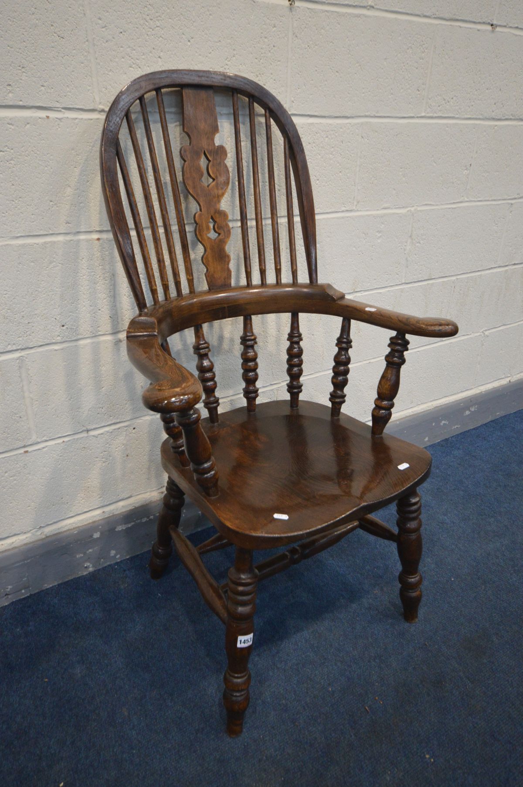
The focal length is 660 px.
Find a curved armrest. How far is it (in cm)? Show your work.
Pixel: (289, 303)
Edge pixels: (154, 308), (456, 326)
Apparent span = √((456 − 154)² + (326 − 308)²) = 303 px
Real span ≈ 61.4 cm
Distance from the camera = focal length × real span ÷ apparent span = 660 × 61.4 ÷ 303 = 133.7 cm
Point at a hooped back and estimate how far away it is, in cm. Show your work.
Pixel: (201, 182)
Edge pixels: (157, 73), (249, 286)
Apparent span = √((249 − 157)² + (286 − 73)²) = 232 px
Real span ≈ 46.2 cm
Distance from the camera = focal length × real span ÷ apparent span = 660 × 46.2 ÷ 232 = 131.4 cm
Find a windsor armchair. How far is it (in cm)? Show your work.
Pixel: (256, 439)
Edge pixels: (176, 71), (237, 732)
Apparent span = √((237 − 176)² + (732 − 71)²) = 664 px
Real span ≈ 130.2 cm
Distance from the camera = focal length × real span ÷ apparent span = 660 × 130.2 ÷ 664 = 129.4 cm
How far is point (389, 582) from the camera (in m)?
1.542
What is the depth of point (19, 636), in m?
1.410
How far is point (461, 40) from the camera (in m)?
1.652
